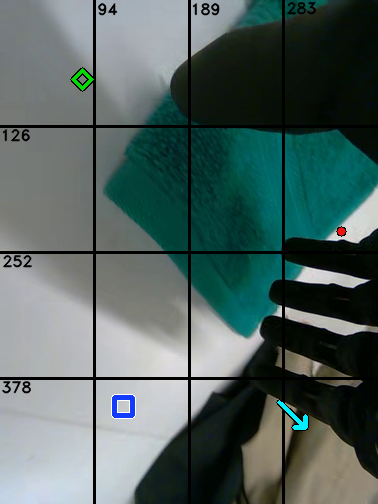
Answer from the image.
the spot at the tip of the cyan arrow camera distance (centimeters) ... 24.9
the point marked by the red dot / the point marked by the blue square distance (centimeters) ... 25.2
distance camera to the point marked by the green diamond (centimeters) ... 10.6
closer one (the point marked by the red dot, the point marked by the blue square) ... point marked by the blue square
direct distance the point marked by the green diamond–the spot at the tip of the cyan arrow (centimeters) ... 28.0
